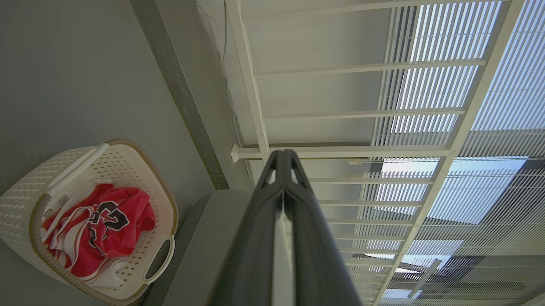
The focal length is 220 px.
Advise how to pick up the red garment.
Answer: Pinch a raised fold of the fabric and lift it slowly so it doesn't snag on the basket.
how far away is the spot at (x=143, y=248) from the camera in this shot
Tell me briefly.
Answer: It's 0.500 m away.
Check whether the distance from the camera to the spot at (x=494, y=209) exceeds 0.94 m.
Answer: yes
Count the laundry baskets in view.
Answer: One laundry basket
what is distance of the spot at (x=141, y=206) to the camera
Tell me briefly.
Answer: I'd estimate 0.463 m.
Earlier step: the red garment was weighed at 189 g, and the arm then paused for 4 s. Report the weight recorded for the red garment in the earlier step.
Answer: 189 g
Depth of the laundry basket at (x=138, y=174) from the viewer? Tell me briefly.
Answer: I'd estimate 0.478 m.
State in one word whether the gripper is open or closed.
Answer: Closed
